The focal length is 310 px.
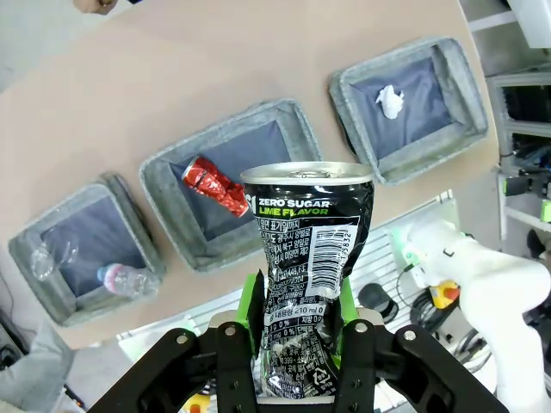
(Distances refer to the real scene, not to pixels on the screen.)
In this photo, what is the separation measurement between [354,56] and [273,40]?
15.8 centimetres

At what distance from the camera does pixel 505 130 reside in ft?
4.62

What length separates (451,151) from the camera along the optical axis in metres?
0.54

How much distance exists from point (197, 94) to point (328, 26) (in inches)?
10.88

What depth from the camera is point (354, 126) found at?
20.36 inches

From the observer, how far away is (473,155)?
63.4cm

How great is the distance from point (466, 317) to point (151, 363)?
612 millimetres

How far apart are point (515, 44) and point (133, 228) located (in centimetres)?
238.1

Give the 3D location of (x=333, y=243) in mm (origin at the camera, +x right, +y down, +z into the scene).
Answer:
(21, 12, 115)

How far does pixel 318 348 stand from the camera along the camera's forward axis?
0.390 feet

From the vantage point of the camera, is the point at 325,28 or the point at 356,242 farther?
the point at 325,28

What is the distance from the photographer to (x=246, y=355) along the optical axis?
0.314 ft

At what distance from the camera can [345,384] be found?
0.269 ft

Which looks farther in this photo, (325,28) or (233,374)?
(325,28)

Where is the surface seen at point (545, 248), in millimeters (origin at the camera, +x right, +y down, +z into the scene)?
(2209, 306, 1875)

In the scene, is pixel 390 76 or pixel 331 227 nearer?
pixel 331 227

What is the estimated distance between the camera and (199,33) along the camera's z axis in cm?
48.2
